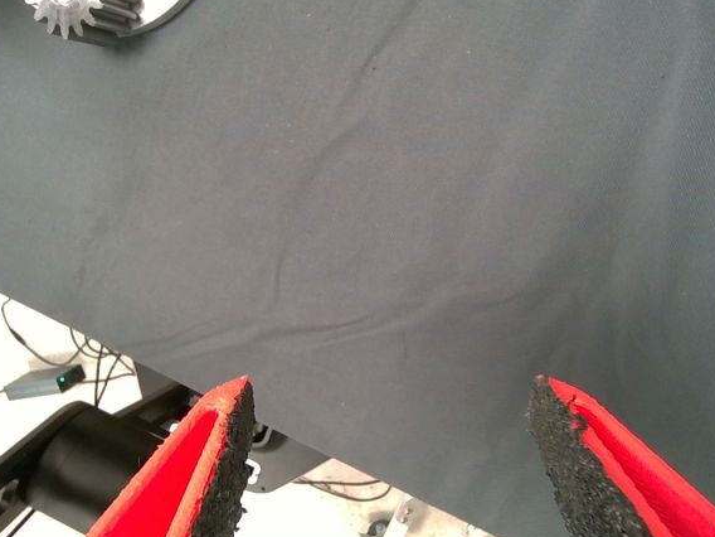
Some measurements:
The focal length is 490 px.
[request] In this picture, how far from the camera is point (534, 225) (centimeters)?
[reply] 23.5
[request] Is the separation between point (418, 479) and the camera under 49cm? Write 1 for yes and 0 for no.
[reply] 1
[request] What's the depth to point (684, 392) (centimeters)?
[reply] 24.0
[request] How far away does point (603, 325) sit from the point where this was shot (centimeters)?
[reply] 24.0
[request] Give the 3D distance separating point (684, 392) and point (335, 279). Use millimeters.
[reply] 185
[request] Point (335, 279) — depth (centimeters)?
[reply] 26.1
